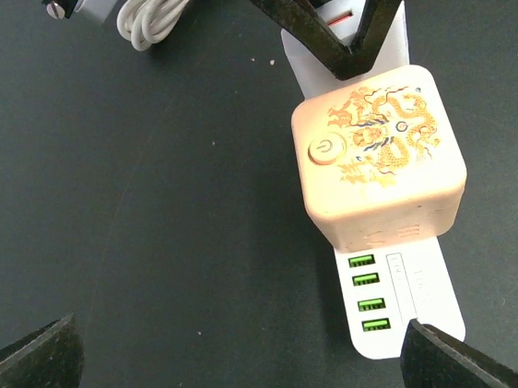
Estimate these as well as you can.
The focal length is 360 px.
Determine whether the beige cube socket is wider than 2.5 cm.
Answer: yes
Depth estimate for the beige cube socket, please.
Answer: 12.9 cm
